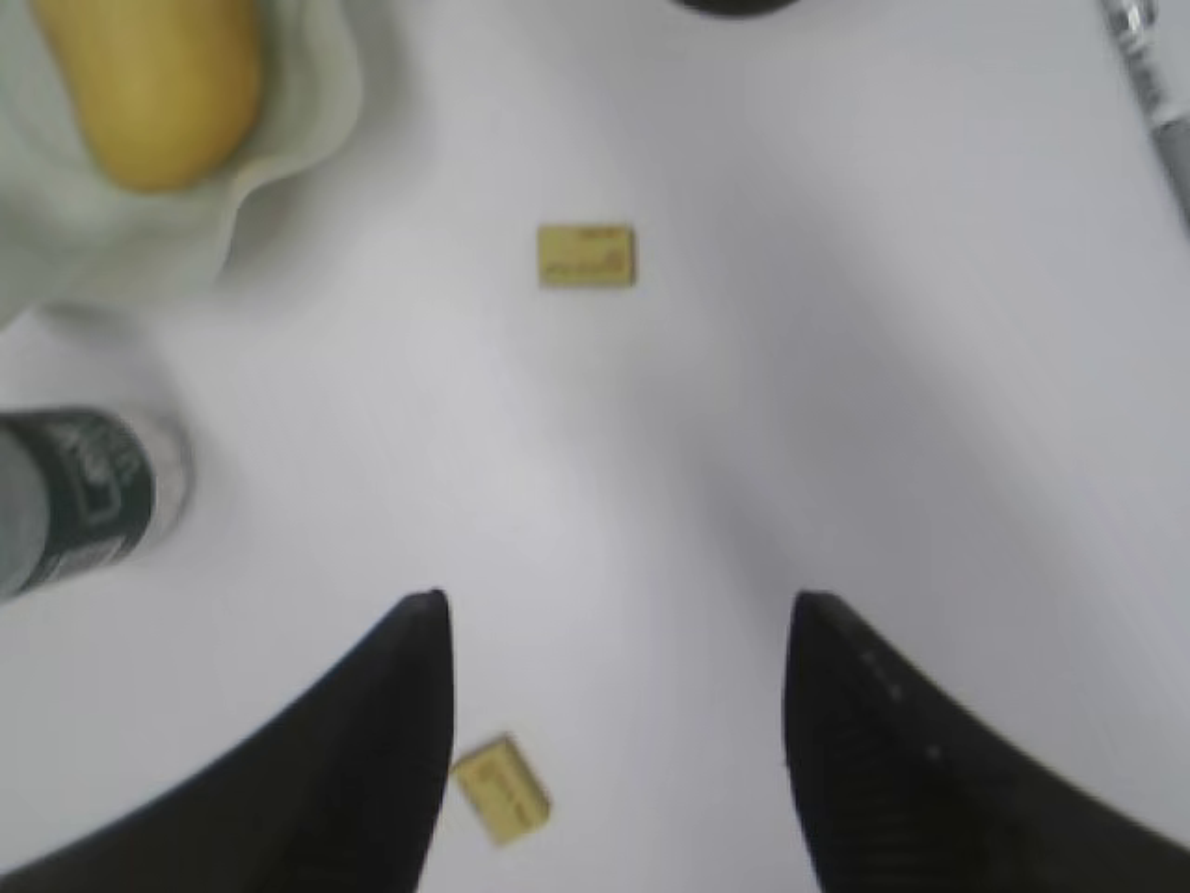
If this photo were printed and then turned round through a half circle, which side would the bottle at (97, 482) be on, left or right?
right
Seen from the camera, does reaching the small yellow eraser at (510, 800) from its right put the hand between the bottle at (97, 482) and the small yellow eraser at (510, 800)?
no
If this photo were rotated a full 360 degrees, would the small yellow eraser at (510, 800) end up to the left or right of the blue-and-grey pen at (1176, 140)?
left
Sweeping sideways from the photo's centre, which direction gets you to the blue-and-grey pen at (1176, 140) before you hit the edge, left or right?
right
